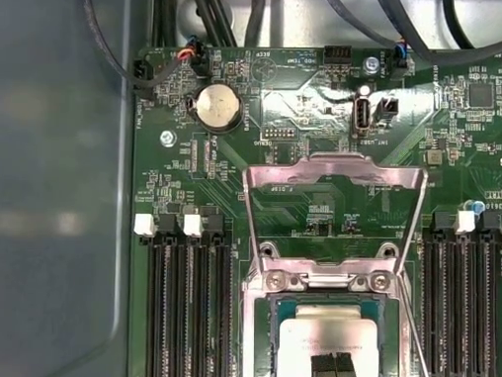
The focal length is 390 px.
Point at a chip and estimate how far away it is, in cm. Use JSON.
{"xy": [480, 92], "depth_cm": 18.4}
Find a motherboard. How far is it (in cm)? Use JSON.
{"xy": [473, 180], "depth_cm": 18.2}
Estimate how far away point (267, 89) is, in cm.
18.3
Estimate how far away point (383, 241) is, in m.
0.180
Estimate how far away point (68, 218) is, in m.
0.138
